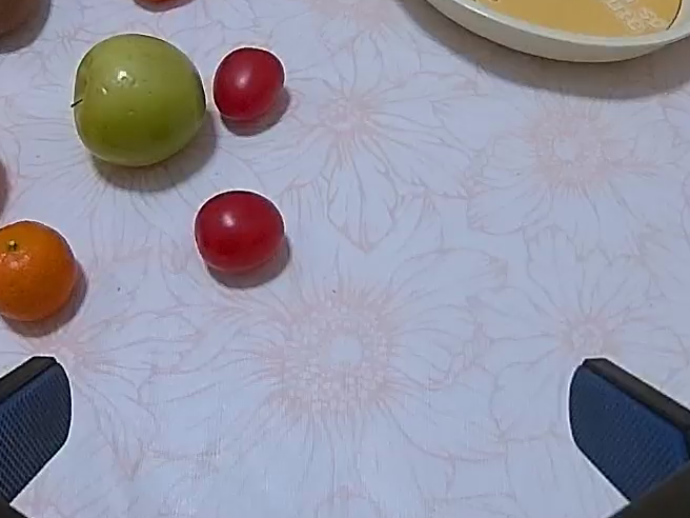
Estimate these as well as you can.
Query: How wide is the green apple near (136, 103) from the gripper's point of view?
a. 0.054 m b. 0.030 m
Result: a.
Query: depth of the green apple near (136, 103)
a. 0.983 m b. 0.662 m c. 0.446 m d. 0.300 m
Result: d.
